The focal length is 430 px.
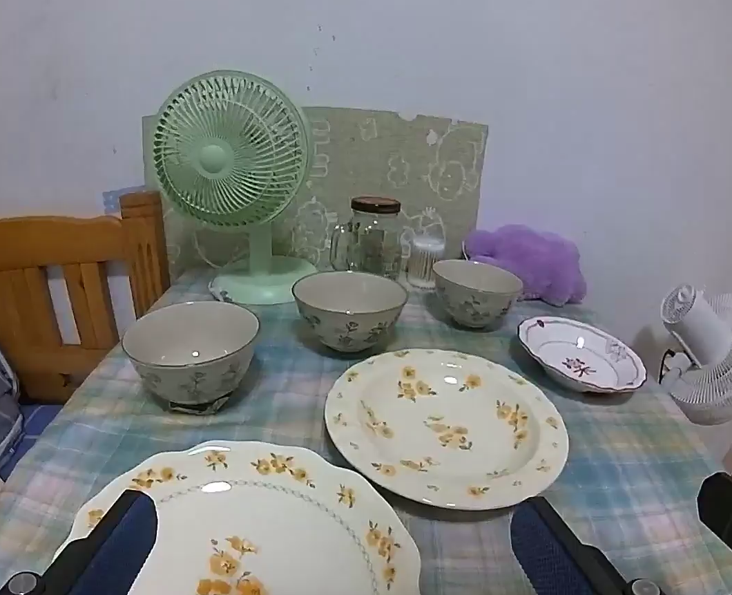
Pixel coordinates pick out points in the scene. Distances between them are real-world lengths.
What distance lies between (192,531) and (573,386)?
412 mm

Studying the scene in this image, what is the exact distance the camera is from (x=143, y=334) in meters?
0.359

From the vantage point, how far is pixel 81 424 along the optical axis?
1.035 feet

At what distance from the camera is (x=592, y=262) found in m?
0.768

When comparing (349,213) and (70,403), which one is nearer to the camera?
(70,403)

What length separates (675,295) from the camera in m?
0.667

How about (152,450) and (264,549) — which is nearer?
(264,549)

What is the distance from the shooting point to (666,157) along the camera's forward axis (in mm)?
679

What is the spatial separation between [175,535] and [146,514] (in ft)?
0.599

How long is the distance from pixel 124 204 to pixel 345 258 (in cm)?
40.8

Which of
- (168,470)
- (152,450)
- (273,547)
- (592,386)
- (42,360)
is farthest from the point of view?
(42,360)

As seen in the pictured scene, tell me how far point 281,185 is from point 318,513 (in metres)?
0.384

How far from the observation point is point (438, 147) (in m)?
0.687

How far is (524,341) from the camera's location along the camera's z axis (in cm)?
47.6

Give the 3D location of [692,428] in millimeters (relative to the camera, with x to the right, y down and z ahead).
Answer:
(403, 134, 387)

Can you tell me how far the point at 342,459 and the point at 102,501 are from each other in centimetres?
18.6

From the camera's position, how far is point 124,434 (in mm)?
315

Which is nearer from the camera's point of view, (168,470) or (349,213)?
(168,470)

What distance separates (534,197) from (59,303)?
3.207 ft

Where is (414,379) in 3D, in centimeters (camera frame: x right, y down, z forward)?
(4.8, 7.9, 40.3)

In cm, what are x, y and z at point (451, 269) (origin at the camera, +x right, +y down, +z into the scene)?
(12.1, -4.2, 59.9)

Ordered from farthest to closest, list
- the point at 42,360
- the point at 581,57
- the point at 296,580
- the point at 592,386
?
1. the point at 42,360
2. the point at 581,57
3. the point at 592,386
4. the point at 296,580

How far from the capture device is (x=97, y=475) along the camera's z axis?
0.266 metres
